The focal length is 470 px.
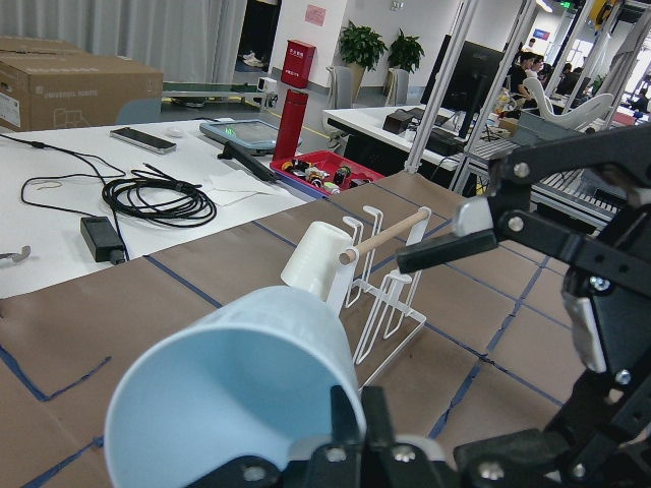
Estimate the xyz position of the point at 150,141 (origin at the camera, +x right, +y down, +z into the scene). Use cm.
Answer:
(-48.3, -28.3, 128.1)

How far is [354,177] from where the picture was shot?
4.733 feet

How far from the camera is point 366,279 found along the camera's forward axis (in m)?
0.766

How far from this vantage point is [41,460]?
1.336 ft

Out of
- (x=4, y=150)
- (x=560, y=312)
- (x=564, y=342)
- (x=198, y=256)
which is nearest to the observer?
(x=198, y=256)

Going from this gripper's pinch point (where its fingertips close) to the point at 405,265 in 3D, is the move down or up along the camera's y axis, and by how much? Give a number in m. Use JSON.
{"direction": "up", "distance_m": 0.050}

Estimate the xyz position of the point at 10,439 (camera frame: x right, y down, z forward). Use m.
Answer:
(-0.281, 0.172, 0.415)

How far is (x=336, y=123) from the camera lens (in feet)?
7.289

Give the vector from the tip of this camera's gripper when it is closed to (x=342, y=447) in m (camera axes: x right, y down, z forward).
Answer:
(-0.009, -0.008, -0.045)

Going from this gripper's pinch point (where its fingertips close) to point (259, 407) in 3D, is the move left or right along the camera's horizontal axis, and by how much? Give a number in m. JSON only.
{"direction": "left", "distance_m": 0.041}

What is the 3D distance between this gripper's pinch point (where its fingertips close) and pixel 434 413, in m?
0.467

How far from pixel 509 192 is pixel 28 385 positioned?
0.491 m

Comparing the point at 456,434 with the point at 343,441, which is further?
the point at 456,434

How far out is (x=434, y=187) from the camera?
1374mm

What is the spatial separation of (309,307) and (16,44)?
3421mm

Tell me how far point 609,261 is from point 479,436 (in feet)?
1.511

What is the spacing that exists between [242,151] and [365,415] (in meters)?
1.265

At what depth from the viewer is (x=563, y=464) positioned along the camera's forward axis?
0.186 metres

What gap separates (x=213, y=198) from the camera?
3.637ft

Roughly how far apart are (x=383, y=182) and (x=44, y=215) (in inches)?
31.98

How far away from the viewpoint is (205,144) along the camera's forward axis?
1.407 meters

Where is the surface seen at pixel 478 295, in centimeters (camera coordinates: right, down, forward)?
(28.1, 9.2, 88.1)

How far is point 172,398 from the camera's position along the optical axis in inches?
6.58

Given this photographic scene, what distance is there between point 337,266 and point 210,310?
0.639 feet

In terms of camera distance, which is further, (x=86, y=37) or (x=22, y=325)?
(x=86, y=37)

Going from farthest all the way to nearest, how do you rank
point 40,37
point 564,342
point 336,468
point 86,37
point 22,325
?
point 86,37, point 40,37, point 564,342, point 22,325, point 336,468

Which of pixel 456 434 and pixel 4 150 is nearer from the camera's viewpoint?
pixel 456 434
